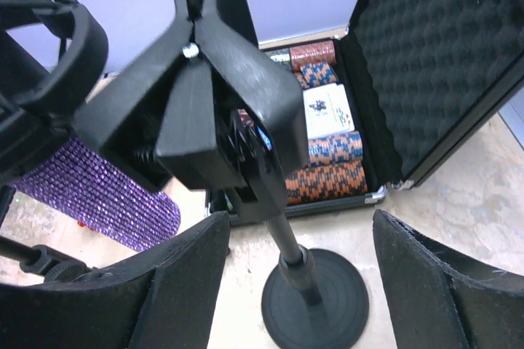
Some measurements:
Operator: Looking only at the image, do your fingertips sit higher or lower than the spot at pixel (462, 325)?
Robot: higher
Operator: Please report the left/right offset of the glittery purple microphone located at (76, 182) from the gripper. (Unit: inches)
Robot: 3.6 inches left
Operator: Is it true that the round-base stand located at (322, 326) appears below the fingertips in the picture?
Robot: yes
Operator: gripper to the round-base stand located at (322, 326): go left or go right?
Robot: right
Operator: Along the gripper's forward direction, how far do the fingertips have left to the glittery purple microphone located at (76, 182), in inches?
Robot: 0.2 inches
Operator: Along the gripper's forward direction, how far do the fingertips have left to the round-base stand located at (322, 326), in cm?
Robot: 2.1 centimeters
